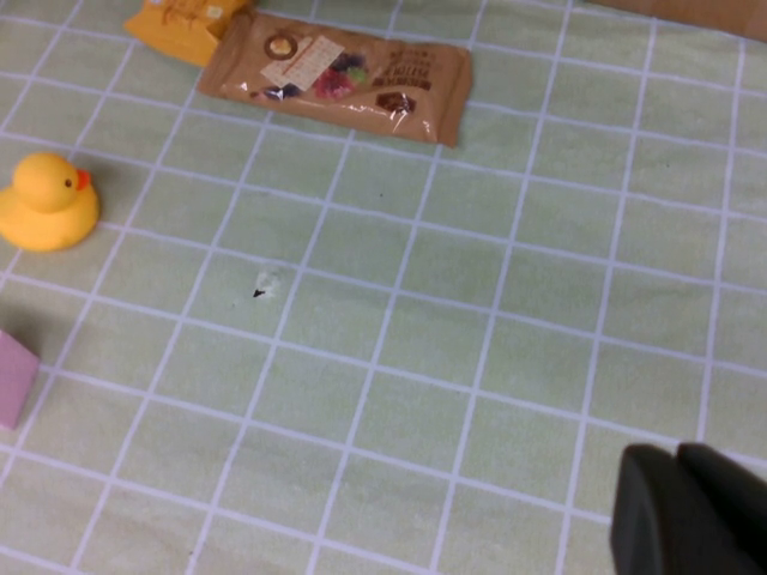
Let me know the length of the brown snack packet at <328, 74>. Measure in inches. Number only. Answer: 6
